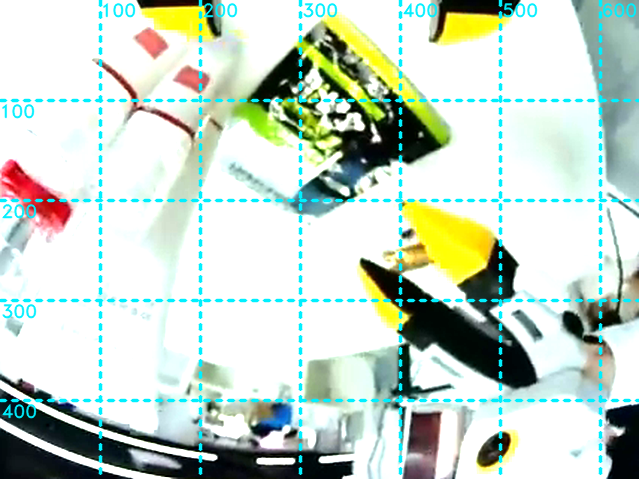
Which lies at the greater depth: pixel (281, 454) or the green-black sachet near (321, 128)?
pixel (281, 454)
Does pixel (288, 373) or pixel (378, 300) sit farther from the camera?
pixel (288, 373)
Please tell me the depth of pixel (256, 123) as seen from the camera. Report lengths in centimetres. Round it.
19 centimetres
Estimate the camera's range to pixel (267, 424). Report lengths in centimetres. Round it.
250 centimetres
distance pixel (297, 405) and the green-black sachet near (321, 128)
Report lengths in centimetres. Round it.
295 centimetres
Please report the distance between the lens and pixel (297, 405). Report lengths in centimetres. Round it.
264 centimetres
